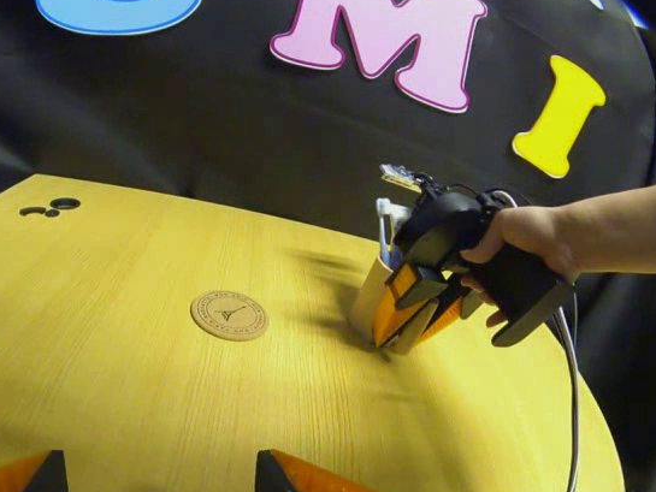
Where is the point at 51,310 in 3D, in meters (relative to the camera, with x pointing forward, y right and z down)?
(0.315, -0.281, 0.074)

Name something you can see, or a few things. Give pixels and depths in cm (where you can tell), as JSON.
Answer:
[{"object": "cup", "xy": [368, 289], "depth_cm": 47.1}, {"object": "cable", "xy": [575, 427]}, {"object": "coaster", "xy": [228, 314], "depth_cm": 42.7}]

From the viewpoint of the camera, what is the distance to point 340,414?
341 mm

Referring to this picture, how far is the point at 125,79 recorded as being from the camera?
21.58 inches

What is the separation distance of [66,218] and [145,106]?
269 mm

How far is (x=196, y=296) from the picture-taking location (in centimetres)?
43.6

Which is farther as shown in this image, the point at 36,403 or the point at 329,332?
the point at 329,332

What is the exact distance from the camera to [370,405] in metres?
0.366

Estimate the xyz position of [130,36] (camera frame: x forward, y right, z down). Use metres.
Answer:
(0.495, -0.273, -0.411)

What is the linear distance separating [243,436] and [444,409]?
9.47 inches

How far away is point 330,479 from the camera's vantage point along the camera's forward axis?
0.397 ft

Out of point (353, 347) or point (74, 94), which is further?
point (74, 94)

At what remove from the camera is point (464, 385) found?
45.8 centimetres

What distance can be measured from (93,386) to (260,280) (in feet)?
0.970

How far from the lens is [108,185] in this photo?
2.208 ft

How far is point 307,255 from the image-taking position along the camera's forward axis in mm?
657

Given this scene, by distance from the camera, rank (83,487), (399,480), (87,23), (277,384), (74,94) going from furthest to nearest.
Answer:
(74,94) > (87,23) > (277,384) > (399,480) > (83,487)

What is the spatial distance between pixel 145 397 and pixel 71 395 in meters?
0.064
